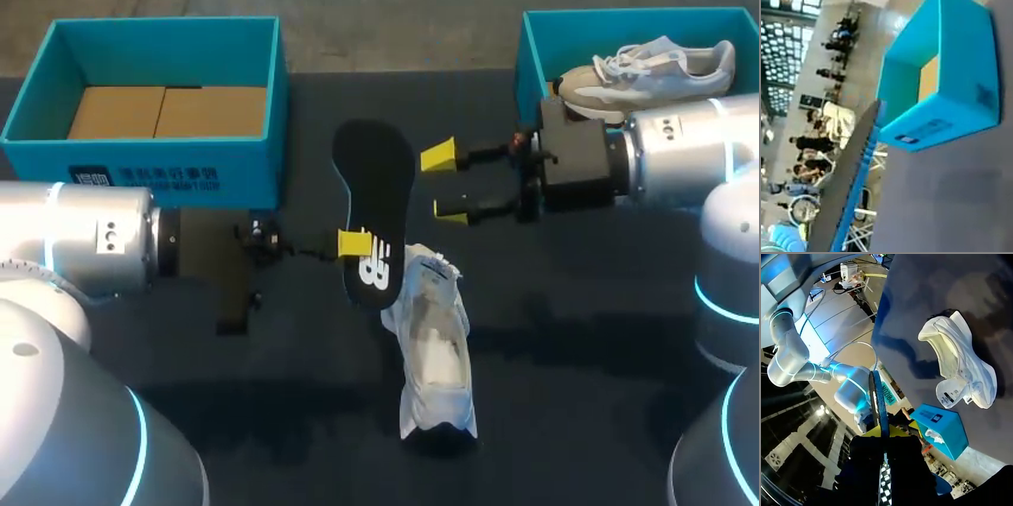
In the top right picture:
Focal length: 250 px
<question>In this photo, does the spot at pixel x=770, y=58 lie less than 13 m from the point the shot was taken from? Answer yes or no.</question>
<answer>yes</answer>
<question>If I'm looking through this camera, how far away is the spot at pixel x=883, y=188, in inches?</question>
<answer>Estimated at 35.5 in.</answer>
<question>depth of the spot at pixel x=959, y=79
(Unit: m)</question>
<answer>Estimated at 0.420 m.</answer>
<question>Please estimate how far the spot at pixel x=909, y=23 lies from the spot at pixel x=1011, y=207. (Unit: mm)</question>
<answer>Somewhere around 497 mm.</answer>
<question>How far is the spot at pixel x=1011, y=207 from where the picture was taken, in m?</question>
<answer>About 0.350 m from the camera.</answer>
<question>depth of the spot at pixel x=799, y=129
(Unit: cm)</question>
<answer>Close to 717.2 cm.</answer>
